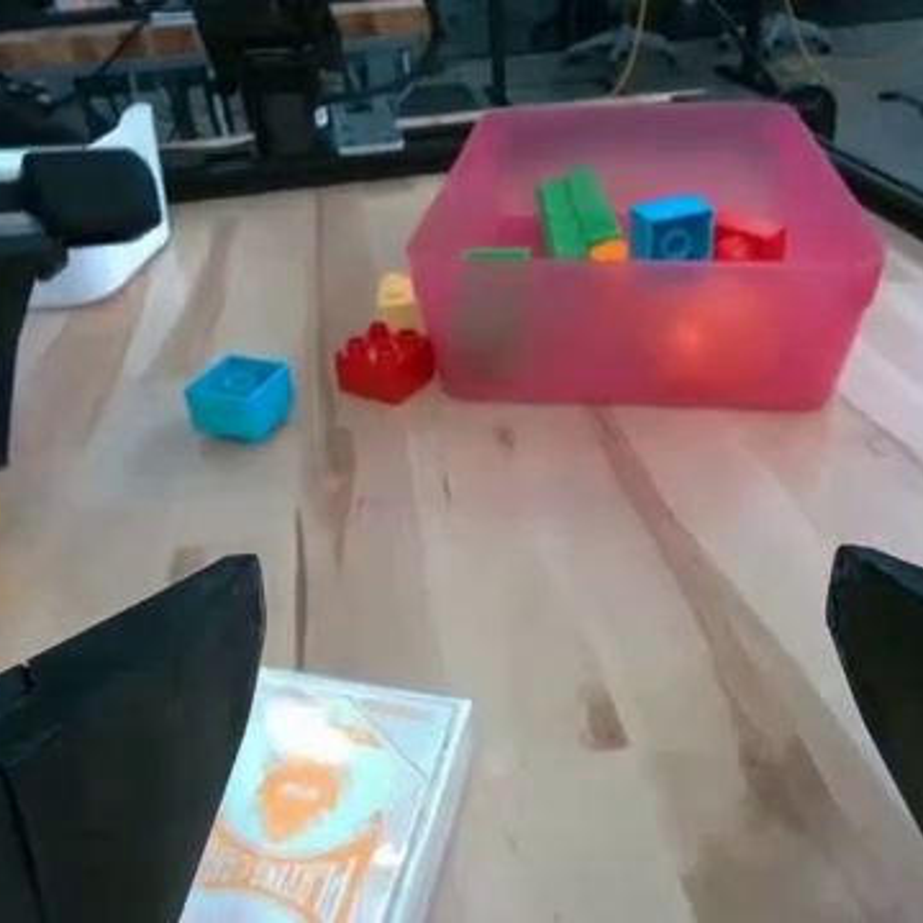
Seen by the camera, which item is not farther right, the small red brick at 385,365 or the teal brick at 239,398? the teal brick
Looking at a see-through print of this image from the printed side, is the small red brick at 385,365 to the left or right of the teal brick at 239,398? right
